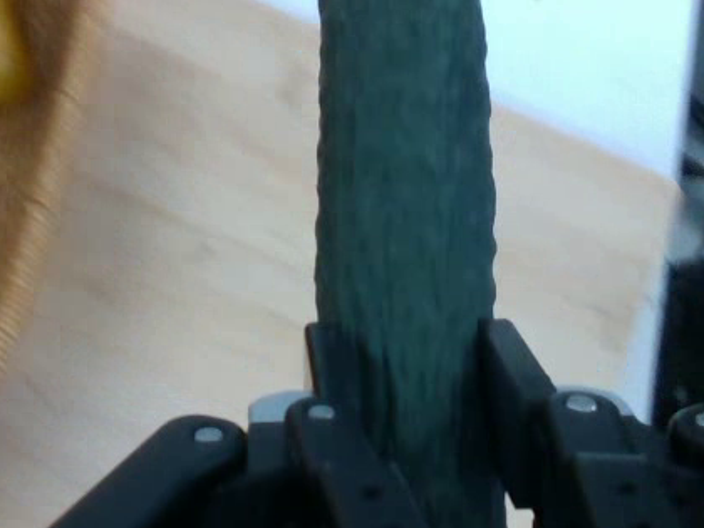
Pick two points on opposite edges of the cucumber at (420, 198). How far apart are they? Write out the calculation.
Actual size ≈ 3.5 cm
Edge pixels: (318, 201), (494, 196)
Size in the image = √((494 - 318)² + (201 - 196)²) = 176 px
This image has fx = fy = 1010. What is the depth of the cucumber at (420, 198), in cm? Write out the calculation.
Distance = focal length × actual size / size in the image = 1010 × 3.5 / 176 = 20.1 cm
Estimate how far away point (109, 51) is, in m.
0.473
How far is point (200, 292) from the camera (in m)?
0.444
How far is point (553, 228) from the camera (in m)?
0.473
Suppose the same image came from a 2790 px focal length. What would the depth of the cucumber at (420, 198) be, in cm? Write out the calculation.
Distance = focal length × actual size / size in the image = 2790 × 3.5 / 176 = 55.5 cm
